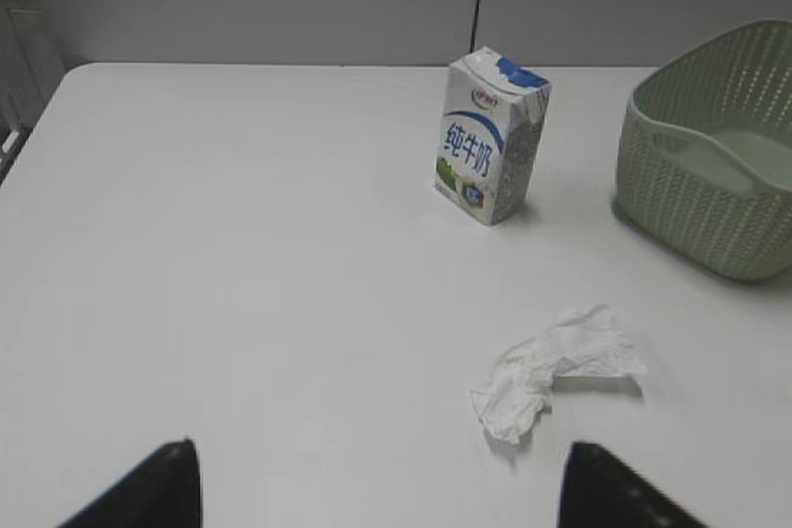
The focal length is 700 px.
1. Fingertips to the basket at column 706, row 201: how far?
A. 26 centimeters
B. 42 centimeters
B
